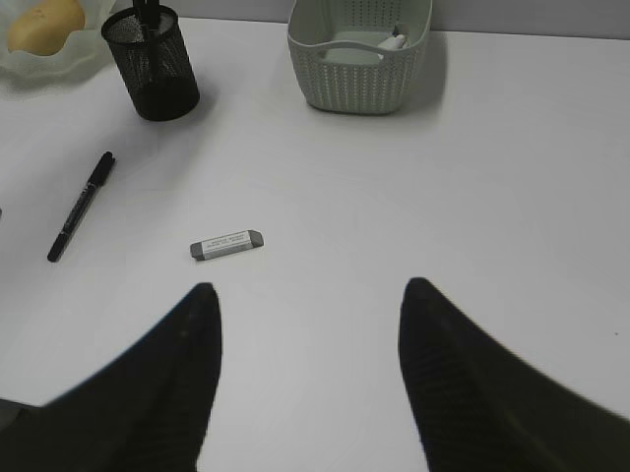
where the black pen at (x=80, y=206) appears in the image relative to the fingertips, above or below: above
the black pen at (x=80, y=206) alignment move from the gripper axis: left: 8.8 inches; down: 4.5 inches
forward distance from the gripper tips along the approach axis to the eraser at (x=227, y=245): 11.2 inches
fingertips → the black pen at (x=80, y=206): 16.9 inches
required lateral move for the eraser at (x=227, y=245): left
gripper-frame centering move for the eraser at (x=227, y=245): left: 2.8 inches; down: 5.0 inches
